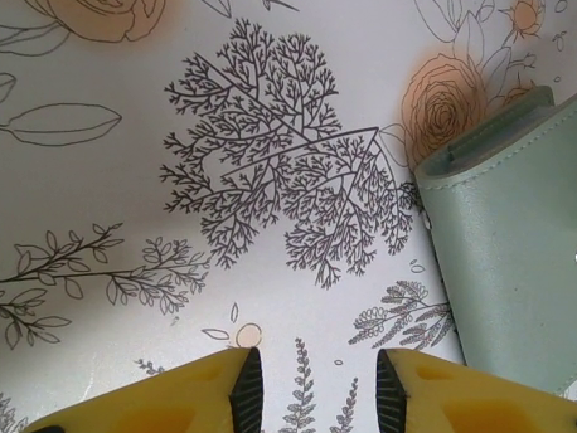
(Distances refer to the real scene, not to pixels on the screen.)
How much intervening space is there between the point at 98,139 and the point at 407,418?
7.8cm

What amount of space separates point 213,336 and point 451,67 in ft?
0.36

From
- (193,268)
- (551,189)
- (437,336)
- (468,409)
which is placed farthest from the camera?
(437,336)

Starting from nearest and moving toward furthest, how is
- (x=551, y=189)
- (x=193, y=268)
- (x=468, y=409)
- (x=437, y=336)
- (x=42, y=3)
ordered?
(x=468, y=409) → (x=42, y=3) → (x=193, y=268) → (x=551, y=189) → (x=437, y=336)

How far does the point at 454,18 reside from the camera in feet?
0.49

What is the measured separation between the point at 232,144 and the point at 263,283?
3.7cm

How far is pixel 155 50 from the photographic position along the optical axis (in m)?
0.10

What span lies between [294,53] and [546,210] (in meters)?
0.09

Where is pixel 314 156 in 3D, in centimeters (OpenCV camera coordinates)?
(0.7, -1.6, 13.1)

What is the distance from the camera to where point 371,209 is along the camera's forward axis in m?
0.14

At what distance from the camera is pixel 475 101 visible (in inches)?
6.33

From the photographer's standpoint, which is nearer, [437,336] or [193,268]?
[193,268]

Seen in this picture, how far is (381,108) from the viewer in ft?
0.46

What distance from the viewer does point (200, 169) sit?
11.5 cm

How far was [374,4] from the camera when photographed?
132 millimetres

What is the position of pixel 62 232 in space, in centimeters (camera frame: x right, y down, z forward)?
(-4.6, 0.3, 10.2)

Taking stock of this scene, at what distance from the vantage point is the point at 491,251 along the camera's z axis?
0.14 metres

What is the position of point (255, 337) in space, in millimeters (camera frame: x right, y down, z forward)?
(-9, 32, 131)

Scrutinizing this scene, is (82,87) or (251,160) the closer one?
(82,87)

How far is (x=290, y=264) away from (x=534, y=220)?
0.08m

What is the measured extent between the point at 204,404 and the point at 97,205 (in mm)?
53

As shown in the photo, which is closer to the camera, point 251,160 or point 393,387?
point 393,387

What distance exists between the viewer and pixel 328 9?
0.12 meters
